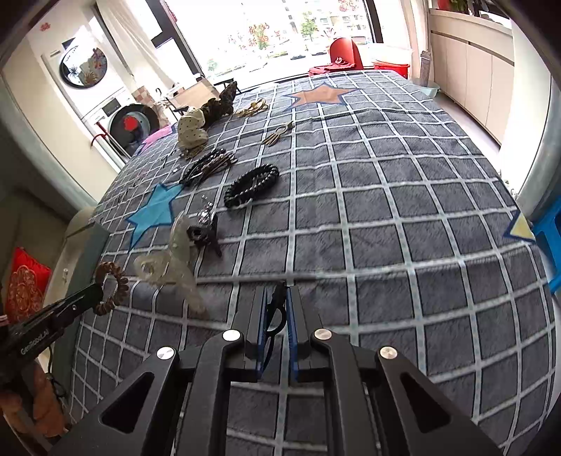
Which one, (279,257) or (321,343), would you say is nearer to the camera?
(321,343)

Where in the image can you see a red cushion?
(26, 284)

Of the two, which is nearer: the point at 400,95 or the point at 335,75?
the point at 400,95

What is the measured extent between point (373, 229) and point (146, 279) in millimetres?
193

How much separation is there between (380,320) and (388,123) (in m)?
0.238

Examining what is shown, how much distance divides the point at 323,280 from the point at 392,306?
0.166 ft

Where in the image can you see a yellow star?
(520, 228)

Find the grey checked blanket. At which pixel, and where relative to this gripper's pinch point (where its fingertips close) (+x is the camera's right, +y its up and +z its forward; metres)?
(385,210), offset (0.089, 0.060, 0.027)

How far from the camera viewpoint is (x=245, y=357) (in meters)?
0.069

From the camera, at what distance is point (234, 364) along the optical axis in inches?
2.58

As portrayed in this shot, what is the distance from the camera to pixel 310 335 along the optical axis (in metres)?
0.079

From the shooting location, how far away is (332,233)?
161 mm

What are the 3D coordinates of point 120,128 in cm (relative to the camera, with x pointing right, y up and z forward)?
(-125.8, 91.2, 125.0)

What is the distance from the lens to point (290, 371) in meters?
0.116

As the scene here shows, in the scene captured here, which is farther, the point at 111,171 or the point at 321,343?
the point at 111,171

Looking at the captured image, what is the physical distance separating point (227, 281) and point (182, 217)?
0.270ft

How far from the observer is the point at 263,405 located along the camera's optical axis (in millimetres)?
107

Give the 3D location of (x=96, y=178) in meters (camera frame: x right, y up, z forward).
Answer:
(-1.044, 0.360, 0.903)

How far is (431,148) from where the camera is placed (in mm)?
176

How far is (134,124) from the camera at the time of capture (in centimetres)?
134.7
